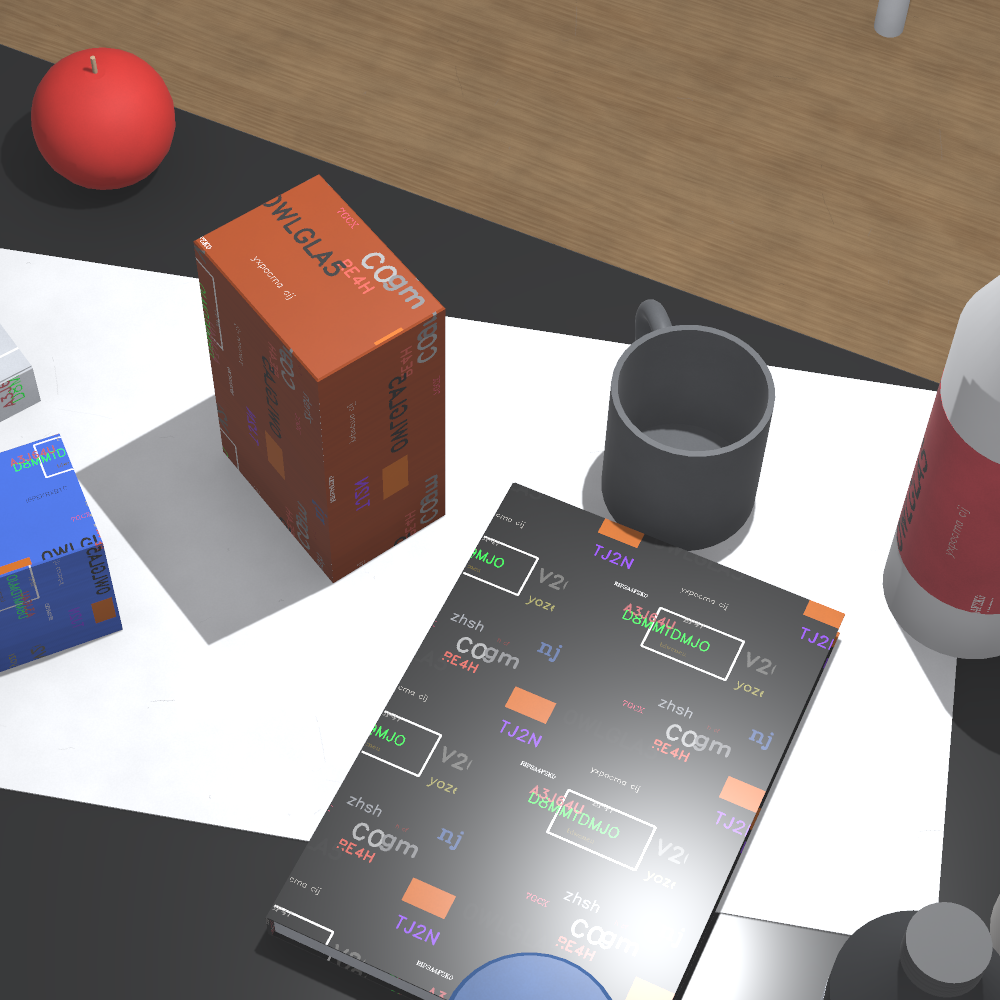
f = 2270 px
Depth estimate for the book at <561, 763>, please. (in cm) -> Close to 98.7 cm.
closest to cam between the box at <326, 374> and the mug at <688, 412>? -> the box
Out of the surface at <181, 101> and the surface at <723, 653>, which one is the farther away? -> That would be the surface at <181, 101>.
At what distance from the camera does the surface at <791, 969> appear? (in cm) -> Roughly 95.6 cm from the viewpoint.
